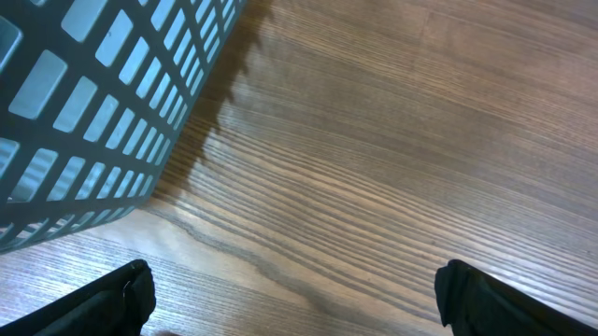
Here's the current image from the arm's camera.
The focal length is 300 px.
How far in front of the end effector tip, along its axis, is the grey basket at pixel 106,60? The grey basket at pixel 106,60: 86 mm.
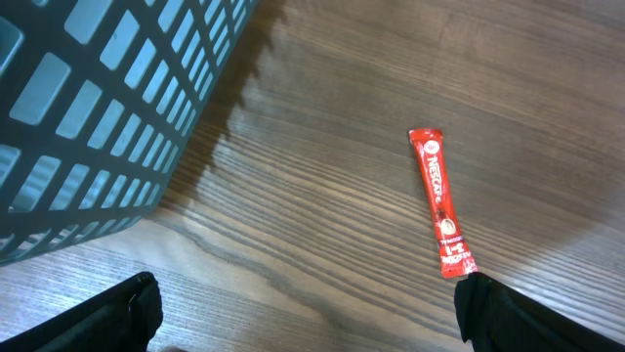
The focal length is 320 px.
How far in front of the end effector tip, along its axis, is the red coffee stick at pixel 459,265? The red coffee stick at pixel 459,265: 174 mm.
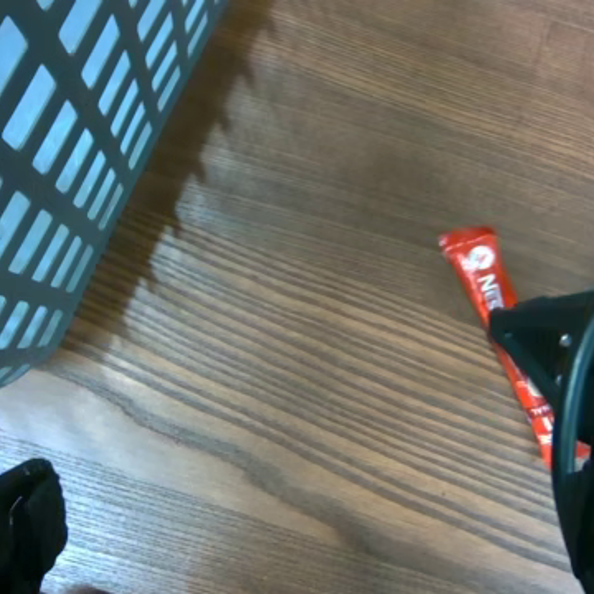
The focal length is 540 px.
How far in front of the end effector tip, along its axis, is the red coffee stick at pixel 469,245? The red coffee stick at pixel 469,245: 240 mm.
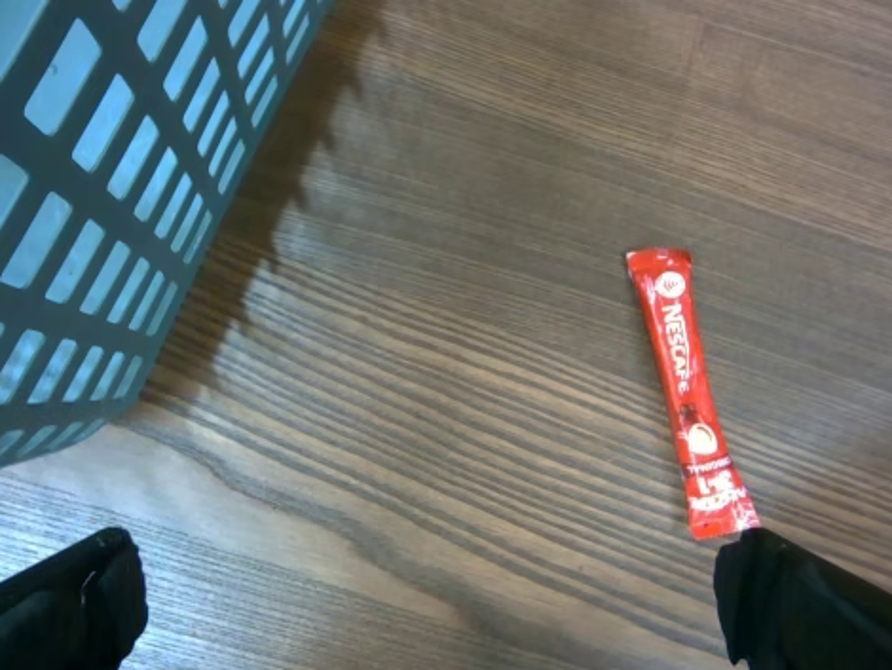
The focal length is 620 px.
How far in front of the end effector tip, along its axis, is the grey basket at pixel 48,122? The grey basket at pixel 48,122: 86 mm.
